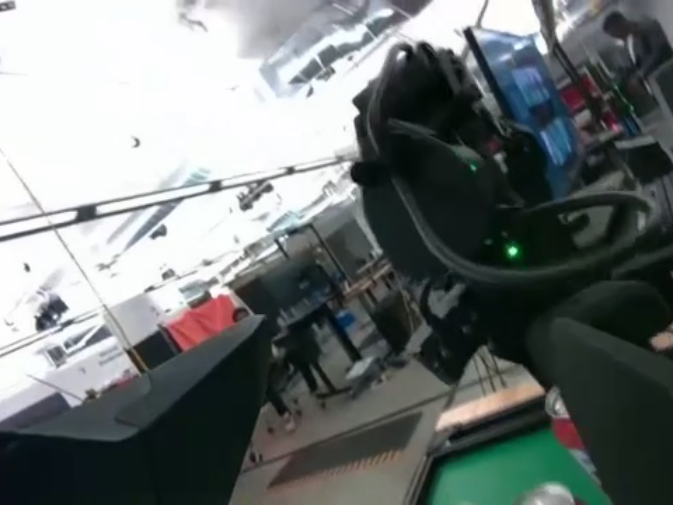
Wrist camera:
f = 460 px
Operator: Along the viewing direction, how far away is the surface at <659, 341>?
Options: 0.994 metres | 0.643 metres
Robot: 0.643 metres
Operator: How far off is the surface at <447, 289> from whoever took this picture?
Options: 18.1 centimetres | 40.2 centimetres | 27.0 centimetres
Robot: 27.0 centimetres
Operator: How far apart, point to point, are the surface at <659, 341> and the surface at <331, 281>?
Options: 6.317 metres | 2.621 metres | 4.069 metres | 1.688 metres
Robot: 4.069 metres
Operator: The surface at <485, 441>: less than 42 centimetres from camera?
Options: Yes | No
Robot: No
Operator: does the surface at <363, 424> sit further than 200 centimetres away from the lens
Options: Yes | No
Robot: Yes
